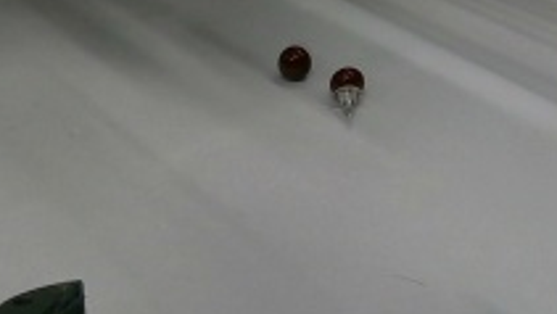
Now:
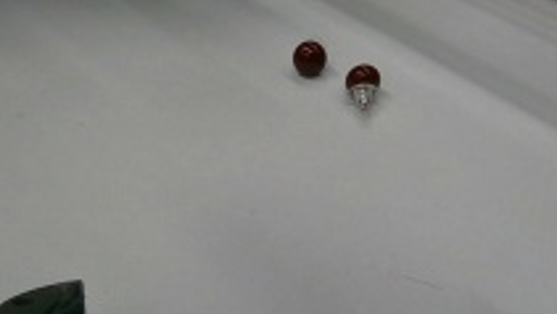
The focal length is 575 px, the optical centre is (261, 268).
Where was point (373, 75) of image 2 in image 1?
[357, 77]
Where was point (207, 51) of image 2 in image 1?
[194, 59]
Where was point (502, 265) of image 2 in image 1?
[485, 259]
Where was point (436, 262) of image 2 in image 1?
[420, 258]
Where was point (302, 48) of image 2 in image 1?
[287, 54]
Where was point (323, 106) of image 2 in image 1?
[308, 109]
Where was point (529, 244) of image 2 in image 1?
[511, 238]
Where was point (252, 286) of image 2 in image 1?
[239, 287]
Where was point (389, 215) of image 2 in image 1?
[373, 213]
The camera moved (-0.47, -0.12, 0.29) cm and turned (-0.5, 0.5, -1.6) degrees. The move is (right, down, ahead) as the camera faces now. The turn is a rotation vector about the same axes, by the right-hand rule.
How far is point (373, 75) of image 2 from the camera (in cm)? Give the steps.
In image 1: (357, 77)
Lens distortion: small
Without the rotation = (357, 77) rotated by (0.5, -0.5, 1.6) degrees = (357, 74)
Parallax in x = 357 - 373 = -16 px
Pixels from centre = 357 - 261 = 96 px
Depth = (focal length · move right - pixels from centre · move ahead) / parallax = (575 · (-0.47) - 96 · 0.29) / (-16) = (-270.25 - 27.84) / (-16) = -298.09 / (-16) = 18.6 cm
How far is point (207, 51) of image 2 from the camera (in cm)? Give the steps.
In image 1: (194, 59)
Lens distortion: small
Without the rotation = (194, 59) rotated by (0.5, -0.5, 1.6) degrees = (195, 51)
Parallax in x = 195 - 207 = -12 px
Pixels from centre = 195 - 261 = -66 px
Depth = (focal length · move right - pixels from centre · move ahead) / parallax = (575 · (-0.47) - (-66) · 0.29) / (-12) = (-270.25 - (-19.14)) / (-12) = -251.11 / (-12) = 20.9 cm
